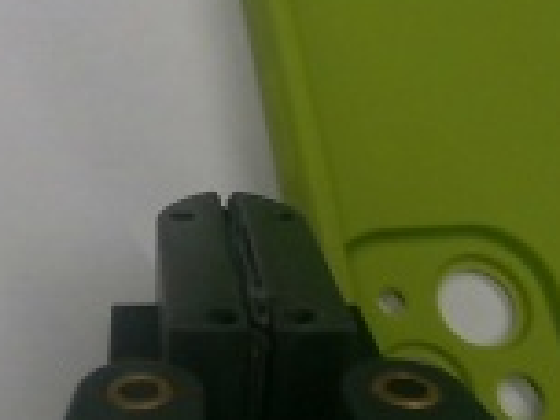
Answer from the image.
**Question:** How far off is the case at (462, 82) from whoever took this picture? Reply in plain English.
**Answer:** Roughly 0.140 meters from the viewpoint.

**Question:** Is the surface at (57, 326) nearer to the point the photo was taken from than the surface at (458, 64)? (Y/N)
**Answer:** Y

**Question:** Find the distance between the surface at (458, 292) and the camera. Reply in plain English.
**Answer:** 0.121 meters, roughly.

**Question:** Could you estimate how far the surface at (506, 31) is from the camera? Reply in plain English.
**Answer:** Approximately 0.150 meters.

**Question:** please estimate depth for the surface at (182, 108)
Reply in plain English.
**Answer:** The surface at (182, 108) sits about 0.131 meters away.

**Question:** How far off is the surface at (532, 138) from whoever took this picture? Reply in plain English.
**Answer:** Depth: 0.139 meters.

